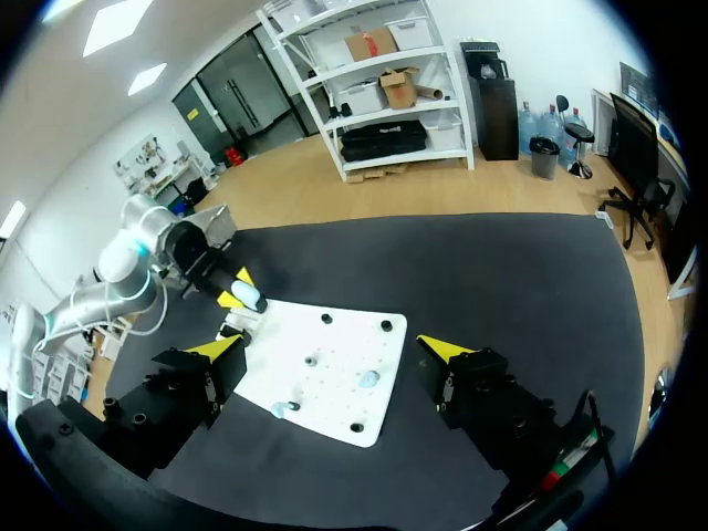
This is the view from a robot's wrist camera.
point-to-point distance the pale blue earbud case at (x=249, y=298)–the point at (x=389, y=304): 8 inches
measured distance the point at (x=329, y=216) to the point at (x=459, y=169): 45 inches
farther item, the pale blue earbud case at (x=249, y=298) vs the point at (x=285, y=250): the point at (x=285, y=250)
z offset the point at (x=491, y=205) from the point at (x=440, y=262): 38 inches
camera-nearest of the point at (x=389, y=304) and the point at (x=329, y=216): the point at (x=389, y=304)
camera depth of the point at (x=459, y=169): 64 inches
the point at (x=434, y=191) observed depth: 61 inches
